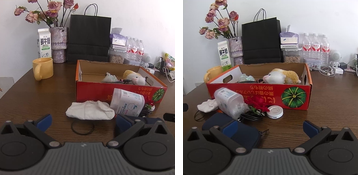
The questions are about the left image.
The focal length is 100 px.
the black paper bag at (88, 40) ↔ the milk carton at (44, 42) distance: 26.6 centimeters
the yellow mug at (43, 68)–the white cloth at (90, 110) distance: 27.8 centimeters
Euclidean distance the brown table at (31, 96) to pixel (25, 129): 25.4 centimeters
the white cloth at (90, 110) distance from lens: 22.7 centimeters
